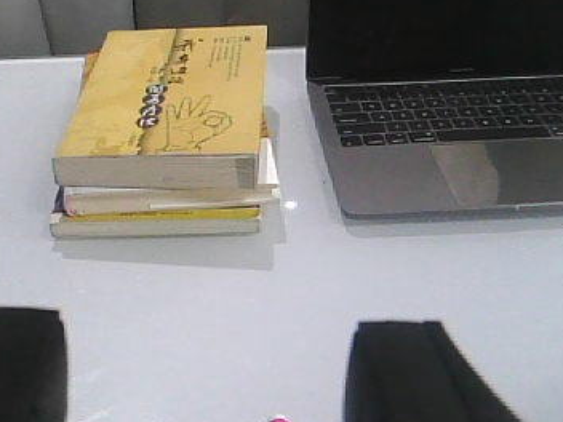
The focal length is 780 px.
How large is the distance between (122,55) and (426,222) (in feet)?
0.959

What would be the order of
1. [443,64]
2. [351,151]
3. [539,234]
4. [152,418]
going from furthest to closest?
[443,64] > [351,151] > [539,234] > [152,418]

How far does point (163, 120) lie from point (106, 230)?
0.092m

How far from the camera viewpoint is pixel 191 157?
1.768 feet

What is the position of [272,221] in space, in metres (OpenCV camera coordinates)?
(-0.007, 0.008, 0.588)

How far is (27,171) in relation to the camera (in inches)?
24.93

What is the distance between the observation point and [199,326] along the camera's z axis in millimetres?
500

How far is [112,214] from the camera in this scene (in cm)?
56.3

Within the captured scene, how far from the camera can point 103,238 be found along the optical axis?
1.864ft

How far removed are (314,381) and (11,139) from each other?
0.363m

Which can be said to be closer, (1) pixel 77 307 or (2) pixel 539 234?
(1) pixel 77 307

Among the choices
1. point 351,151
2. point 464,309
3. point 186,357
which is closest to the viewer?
point 186,357

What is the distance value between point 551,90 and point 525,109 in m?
0.046

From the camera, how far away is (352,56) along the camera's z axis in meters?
0.742

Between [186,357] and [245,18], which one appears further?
[245,18]

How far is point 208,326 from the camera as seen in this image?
50.1 cm

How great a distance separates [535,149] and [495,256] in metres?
0.138

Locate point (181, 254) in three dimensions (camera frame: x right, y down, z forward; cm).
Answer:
(-7.1, 3.1, 55.6)

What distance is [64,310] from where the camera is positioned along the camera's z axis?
0.508 m

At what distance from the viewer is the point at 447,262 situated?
0.557 m

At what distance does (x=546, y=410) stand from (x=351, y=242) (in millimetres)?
173

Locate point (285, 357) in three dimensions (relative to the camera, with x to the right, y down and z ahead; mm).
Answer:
(2, 89, 484)

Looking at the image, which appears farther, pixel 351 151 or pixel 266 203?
pixel 351 151
